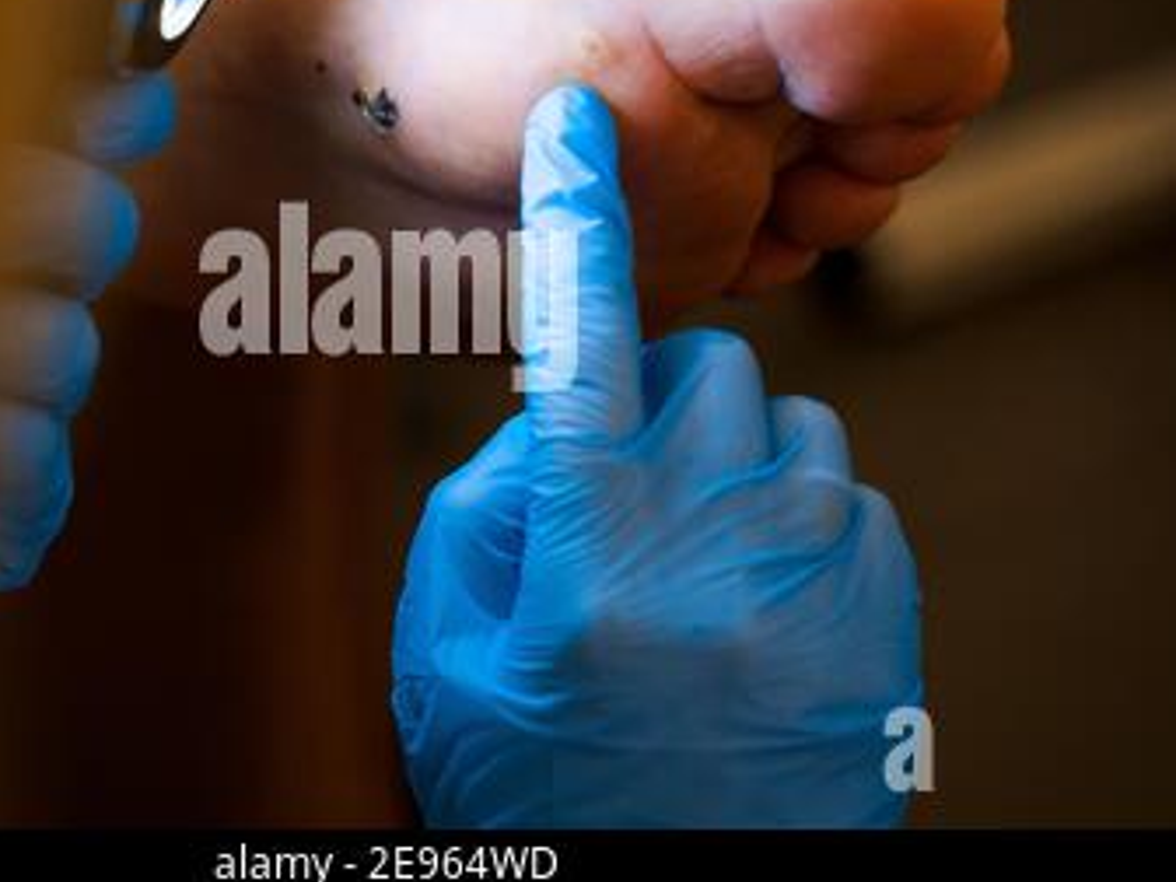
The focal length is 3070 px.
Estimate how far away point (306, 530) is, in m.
0.730
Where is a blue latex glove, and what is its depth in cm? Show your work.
Position in the image: (652, 572)
Endpoints: (561, 96), (701, 824)
Span in the image = sqrt((701 - 561)^2 + (824 - 96)^2) = 741 px
True span ≈ 15.1 cm
Distance = focal length * true span / span in the image = 3070 * 15.1 / 741 = 62.6 cm
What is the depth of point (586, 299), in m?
0.614
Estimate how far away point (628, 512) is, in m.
0.620
